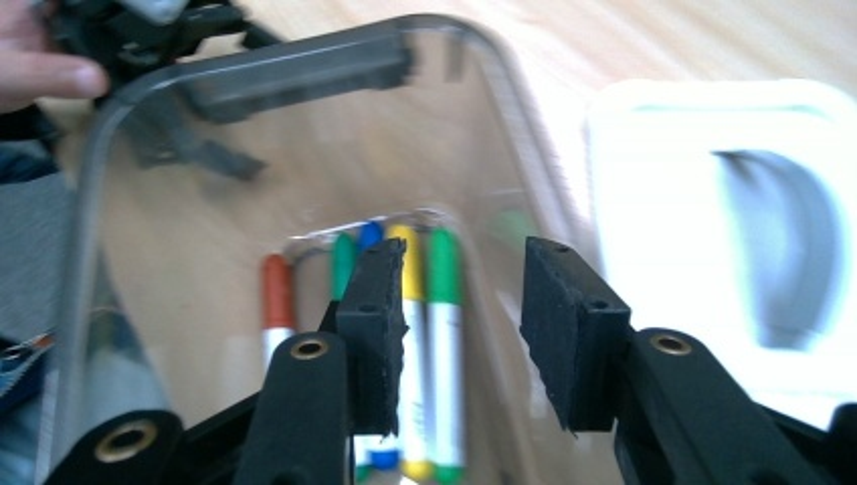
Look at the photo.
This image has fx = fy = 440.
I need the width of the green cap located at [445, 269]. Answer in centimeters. about 1.8cm
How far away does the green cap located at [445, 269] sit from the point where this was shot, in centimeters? about 24.6cm
